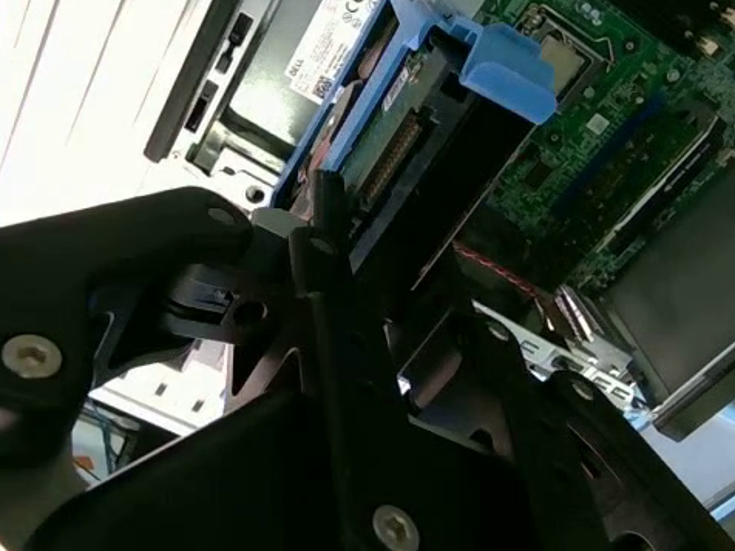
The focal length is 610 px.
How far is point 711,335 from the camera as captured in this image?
40.6 cm

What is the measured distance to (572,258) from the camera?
16.78 inches

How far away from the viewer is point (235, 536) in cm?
6.4

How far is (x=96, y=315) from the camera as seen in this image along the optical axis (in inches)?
3.47

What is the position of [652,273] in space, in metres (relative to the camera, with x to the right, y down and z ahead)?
(0.217, -0.001, 0.479)

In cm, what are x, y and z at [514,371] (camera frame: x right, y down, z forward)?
(2.7, 1.7, 11.2)

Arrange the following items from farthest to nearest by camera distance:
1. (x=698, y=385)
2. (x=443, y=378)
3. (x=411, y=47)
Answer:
(x=698, y=385), (x=411, y=47), (x=443, y=378)

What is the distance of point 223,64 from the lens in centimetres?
26.9

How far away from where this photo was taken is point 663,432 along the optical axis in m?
0.387

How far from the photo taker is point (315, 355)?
3.43 inches

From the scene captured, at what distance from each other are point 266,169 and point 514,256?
0.164 meters

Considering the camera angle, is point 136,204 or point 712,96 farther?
point 712,96

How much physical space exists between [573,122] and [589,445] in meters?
0.374

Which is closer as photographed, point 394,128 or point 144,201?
point 144,201

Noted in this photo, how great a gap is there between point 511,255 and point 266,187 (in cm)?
16.0

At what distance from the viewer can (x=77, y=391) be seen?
0.221 ft

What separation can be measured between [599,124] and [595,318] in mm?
139

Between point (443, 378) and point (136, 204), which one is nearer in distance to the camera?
point (136, 204)

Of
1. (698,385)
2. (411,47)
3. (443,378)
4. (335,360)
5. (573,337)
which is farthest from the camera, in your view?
(573,337)

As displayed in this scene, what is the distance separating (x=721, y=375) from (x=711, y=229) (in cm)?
12.9

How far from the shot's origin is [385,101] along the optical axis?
155 millimetres

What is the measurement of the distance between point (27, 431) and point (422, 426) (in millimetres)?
53

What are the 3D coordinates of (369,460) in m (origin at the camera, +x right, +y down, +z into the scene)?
(0.000, 0.022, 0.073)
